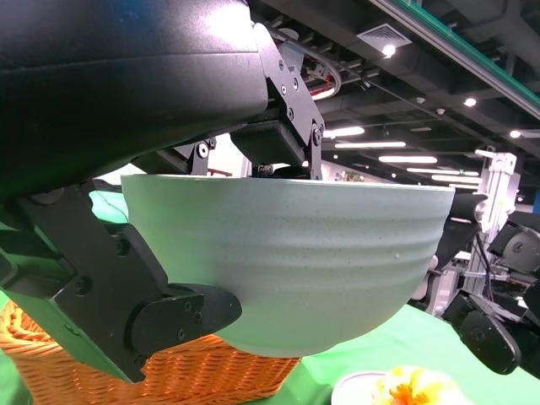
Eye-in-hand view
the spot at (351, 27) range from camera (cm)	317.6
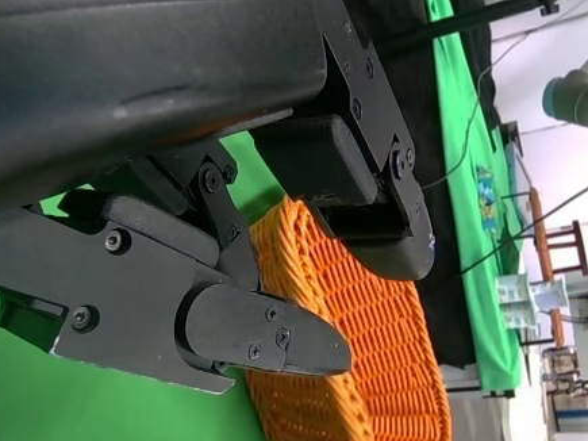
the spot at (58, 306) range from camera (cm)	8.1
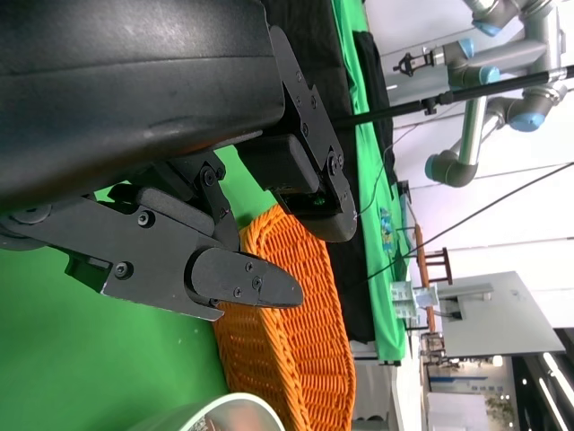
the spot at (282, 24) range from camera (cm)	77.2
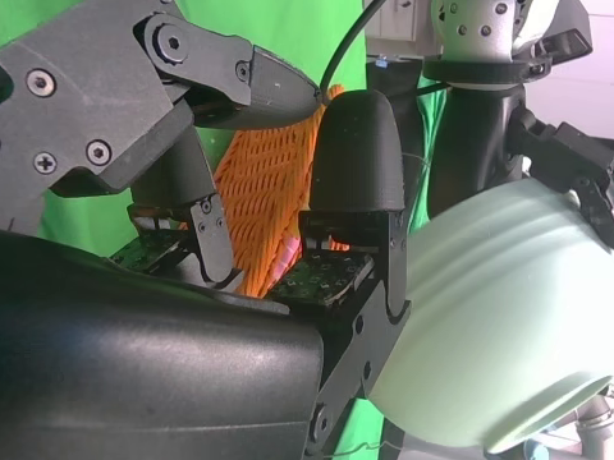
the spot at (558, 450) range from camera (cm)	144.5
